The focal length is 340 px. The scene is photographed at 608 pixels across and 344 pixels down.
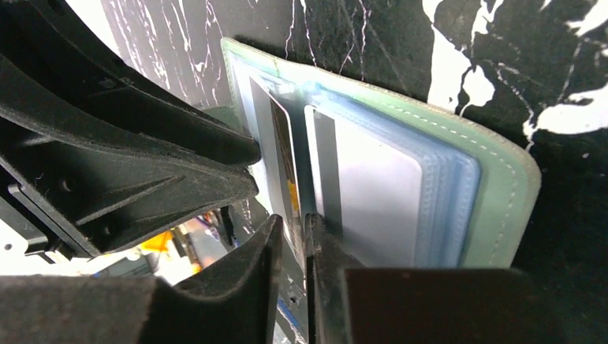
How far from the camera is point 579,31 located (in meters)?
0.058

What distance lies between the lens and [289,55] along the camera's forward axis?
0.136 m

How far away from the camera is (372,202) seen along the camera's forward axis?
104 millimetres

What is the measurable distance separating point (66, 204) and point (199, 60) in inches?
5.02

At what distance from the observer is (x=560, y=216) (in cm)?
7.2

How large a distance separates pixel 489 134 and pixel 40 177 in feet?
0.517

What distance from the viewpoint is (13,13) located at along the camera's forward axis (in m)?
0.142

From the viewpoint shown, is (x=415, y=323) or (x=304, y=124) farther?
(x=304, y=124)

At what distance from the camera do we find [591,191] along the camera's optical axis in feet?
0.213

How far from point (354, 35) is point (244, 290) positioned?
7.8 cm

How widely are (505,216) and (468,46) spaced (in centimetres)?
3.8

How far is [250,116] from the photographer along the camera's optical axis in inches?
7.07

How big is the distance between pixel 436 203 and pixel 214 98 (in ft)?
0.617

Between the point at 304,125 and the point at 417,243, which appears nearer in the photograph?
the point at 417,243

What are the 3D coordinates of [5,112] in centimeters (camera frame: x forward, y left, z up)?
(11.3, 9.8, 2.0)

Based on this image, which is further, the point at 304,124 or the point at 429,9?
the point at 304,124

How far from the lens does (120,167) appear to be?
14.9cm

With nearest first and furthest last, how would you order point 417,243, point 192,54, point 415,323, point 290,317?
point 415,323 → point 417,243 → point 192,54 → point 290,317

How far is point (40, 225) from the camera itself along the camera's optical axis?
150 mm

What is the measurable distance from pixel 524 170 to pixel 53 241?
0.599 feet

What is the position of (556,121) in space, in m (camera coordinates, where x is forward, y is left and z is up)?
(0.066, -0.049, 0.010)

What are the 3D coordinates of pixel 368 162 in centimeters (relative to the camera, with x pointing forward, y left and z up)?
(9.8, -1.9, 0.3)

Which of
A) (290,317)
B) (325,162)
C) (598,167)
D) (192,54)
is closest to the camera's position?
(598,167)
